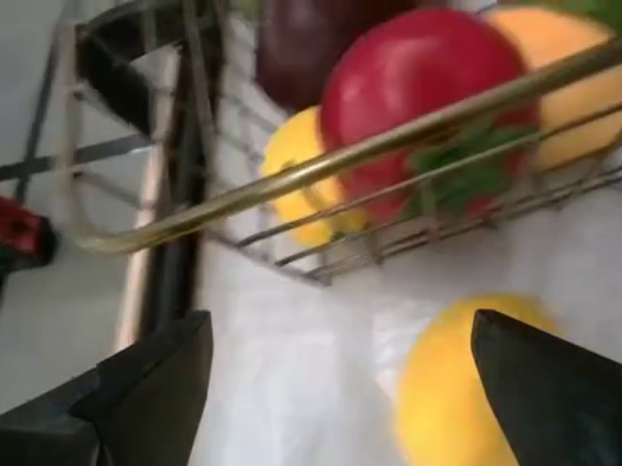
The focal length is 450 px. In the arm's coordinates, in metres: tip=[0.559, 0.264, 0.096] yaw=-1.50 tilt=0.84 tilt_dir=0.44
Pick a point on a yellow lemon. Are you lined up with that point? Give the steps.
Yellow lemon: at (462, 397)
Spot straight below the gripper: (404, 381)
Gap right in the picture ≈ 0.023 m
Gap up in the picture ≈ -0.012 m
Picture right, in the arm's axes = (cos(yaw), sin(yaw)) = (cos(-1.50), sin(-1.50)) = (0.071, -0.997)
Picture up, in the arm's axes = (-sin(yaw), cos(yaw)) = (0.997, 0.071)
Move = gap right × picture right + gap up × picture up = 0.023 × (0.071, -0.997) + (-0.012) × (0.997, 0.071) = (-0.010, -0.024) m
Target = tip + move = (0.559, 0.264) + (-0.010, -0.024) = (0.549, 0.240) m
Distance to move = √((-0.010)² + (-0.024)²) = 0.026 m
Lined up (within 0.02 m)? 0.026 ≥ 0.02, so no
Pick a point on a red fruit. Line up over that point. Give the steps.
Red fruit: at (422, 84)
Spot straight below the gripper: (404, 381)
Gap right in the picture ≈ 0.026 m
Gap up in the picture ≈ 0.062 m
Picture right, in the arm's axes = (cos(yaw), sin(yaw)) = (cos(-1.50), sin(-1.50)) = (0.071, -0.997)
Picture up, in the arm's axes = (-sin(yaw), cos(yaw)) = (0.997, 0.071)
Move = gap right × picture right + gap up × picture up = 0.026 × (0.071, -0.997) + 0.062 × (0.997, 0.071) = (0.064, -0.022) m
Target = tip + move = (0.559, 0.264) + (0.064, -0.022) = (0.623, 0.242) m
Distance to move = √(0.064² + (-0.022)²) = 0.068 m
Lined up before moving (within 0.02 m)? 0.068 ≥ 0.02, so no
